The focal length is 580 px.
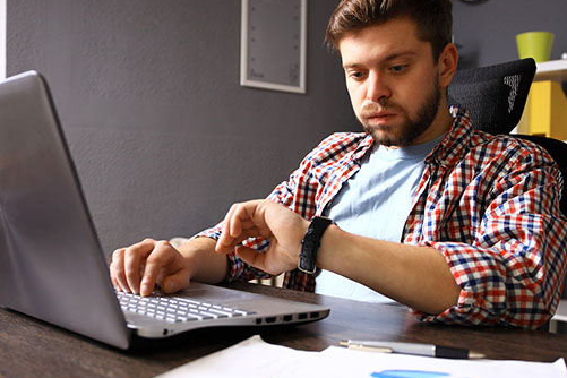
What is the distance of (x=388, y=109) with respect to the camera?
3.78ft

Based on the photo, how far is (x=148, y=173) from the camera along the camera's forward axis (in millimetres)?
2447

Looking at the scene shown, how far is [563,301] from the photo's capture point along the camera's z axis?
8.98ft

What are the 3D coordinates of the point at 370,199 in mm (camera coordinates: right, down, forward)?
(187, 23, 1256)

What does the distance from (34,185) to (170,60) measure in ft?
6.78

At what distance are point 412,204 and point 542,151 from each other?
0.25 metres

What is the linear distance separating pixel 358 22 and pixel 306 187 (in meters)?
0.41

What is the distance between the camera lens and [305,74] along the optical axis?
3.05m

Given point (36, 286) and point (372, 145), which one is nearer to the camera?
point (36, 286)

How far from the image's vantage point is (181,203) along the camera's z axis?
2.57 meters

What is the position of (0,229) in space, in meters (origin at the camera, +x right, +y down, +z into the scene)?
(-0.32, 0.05, 0.64)

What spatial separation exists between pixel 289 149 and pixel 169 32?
87cm

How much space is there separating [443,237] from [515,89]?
1.17ft

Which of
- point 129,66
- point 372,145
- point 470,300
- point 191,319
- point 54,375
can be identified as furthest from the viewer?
point 129,66

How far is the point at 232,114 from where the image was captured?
2742 mm

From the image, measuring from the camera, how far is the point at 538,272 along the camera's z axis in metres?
0.81

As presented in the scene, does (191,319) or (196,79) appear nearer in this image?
(191,319)

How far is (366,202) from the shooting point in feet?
4.13

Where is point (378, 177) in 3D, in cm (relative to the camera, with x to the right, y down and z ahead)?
(21, -3, 127)

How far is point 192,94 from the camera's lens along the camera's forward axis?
8.50 feet

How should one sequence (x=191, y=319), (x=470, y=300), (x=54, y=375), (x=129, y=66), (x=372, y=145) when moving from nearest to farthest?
(x=54, y=375) < (x=191, y=319) < (x=470, y=300) < (x=372, y=145) < (x=129, y=66)

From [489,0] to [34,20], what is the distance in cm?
223

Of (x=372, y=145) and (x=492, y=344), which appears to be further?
(x=372, y=145)
